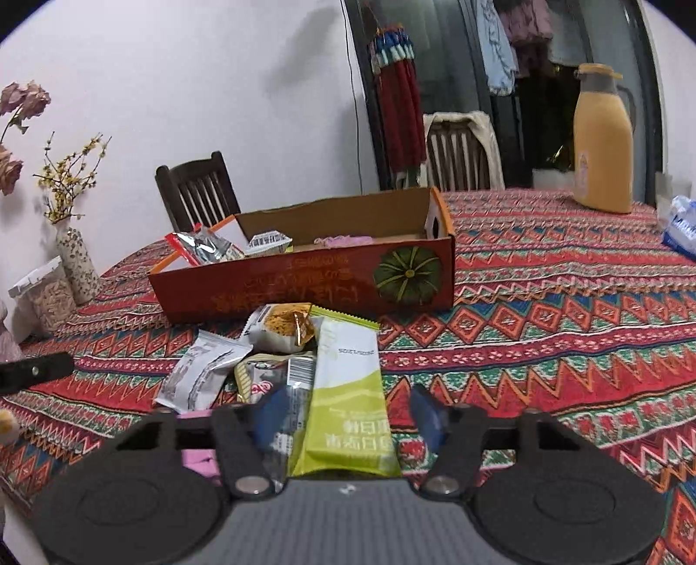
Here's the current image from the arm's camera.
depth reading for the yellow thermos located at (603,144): 413 millimetres
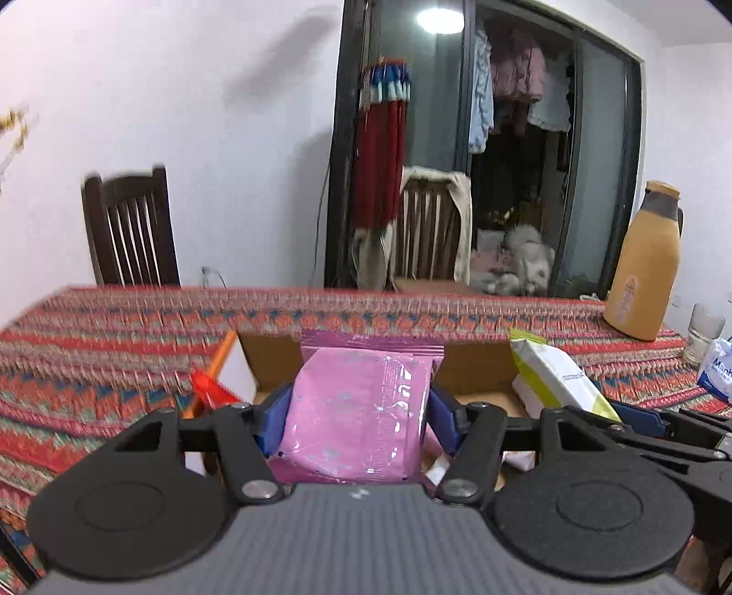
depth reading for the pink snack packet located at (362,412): 128 millimetres
